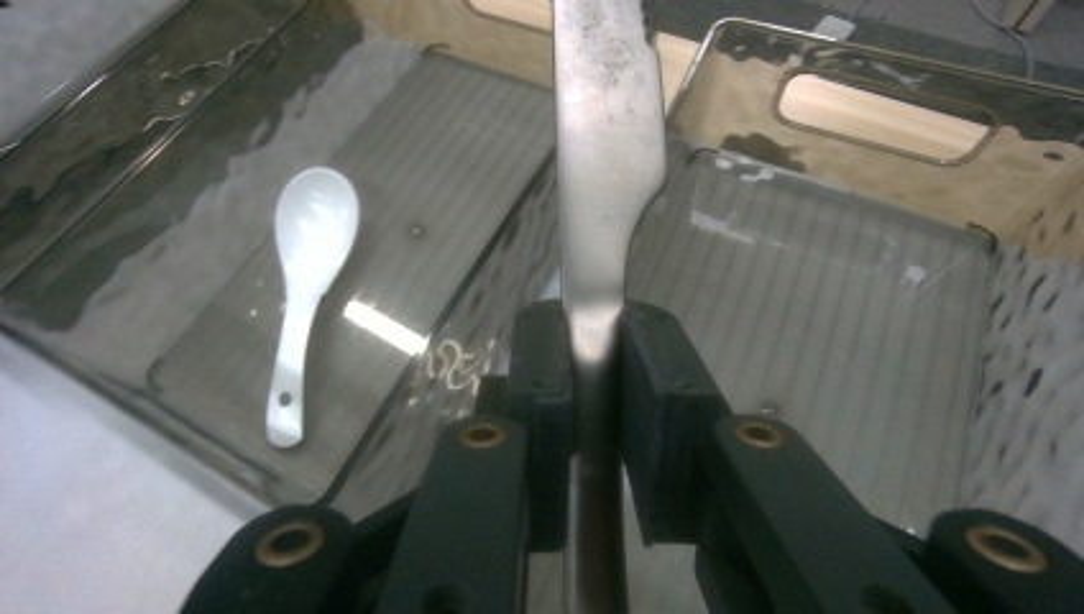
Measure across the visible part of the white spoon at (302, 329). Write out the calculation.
True span: about 13.3 cm
Edge pixels: (288, 447), (323, 170)
Apparent span = sqrt((323 - 288)^2 + (447 - 170)^2) = 279 px
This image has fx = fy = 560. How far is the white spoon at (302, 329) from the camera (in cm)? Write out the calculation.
Distance = focal length * true span / apparent span = 560 * 13.3 / 279 = 26.7 cm
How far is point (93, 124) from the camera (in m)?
0.249
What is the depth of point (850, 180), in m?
0.274
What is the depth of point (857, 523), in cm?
5.5
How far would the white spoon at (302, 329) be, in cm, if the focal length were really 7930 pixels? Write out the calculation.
Distance = focal length * true span / apparent span = 7930 * 13.3 / 279 = 378.0 cm
